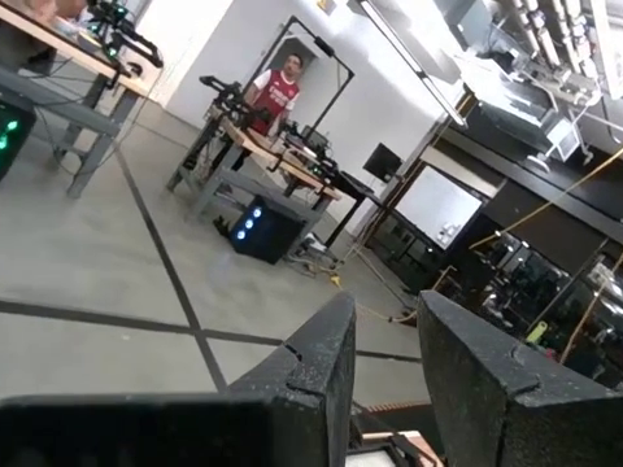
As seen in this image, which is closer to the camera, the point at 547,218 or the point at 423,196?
the point at 547,218

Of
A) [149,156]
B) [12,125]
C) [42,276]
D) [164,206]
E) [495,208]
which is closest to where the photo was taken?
[42,276]

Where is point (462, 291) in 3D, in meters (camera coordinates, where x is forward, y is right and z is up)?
(4.250, 1.578, -0.602)

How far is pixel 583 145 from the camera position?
171.44 inches

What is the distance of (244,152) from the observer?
334.1cm

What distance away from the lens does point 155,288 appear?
2.344 metres

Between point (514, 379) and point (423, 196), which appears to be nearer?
point (514, 379)

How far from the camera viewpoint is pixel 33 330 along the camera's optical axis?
164.6 cm

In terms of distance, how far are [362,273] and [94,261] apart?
10.731ft

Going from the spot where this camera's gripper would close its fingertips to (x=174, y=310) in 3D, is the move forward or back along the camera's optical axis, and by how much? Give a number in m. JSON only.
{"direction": "forward", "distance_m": 2.177}

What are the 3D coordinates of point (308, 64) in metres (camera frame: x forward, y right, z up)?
(3.794, -0.022, 1.521)

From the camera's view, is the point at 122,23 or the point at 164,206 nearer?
the point at 122,23

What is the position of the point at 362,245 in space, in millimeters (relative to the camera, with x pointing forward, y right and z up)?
(5353, 665, -159)

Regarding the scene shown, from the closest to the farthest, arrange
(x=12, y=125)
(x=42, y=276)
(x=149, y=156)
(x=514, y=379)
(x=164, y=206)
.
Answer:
1. (x=514, y=379)
2. (x=42, y=276)
3. (x=12, y=125)
4. (x=164, y=206)
5. (x=149, y=156)

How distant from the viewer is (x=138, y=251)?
8.443ft

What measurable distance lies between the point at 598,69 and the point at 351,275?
120.22 inches

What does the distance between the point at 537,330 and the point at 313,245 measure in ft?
7.439

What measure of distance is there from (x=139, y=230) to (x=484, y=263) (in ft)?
10.664

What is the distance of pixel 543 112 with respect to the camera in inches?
163.92

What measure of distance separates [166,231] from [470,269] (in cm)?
299.2

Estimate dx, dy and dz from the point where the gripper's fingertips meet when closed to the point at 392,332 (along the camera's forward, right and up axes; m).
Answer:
(3.861, 0.763, -0.932)

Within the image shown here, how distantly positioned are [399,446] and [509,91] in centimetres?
448.4

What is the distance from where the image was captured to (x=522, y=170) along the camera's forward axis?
4.543 meters

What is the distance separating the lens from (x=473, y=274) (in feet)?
13.996

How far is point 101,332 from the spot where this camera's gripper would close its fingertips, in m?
1.996

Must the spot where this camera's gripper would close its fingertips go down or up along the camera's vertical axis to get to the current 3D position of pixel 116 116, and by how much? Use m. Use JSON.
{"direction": "up", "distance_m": 0.664}

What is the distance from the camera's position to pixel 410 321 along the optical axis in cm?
444.1
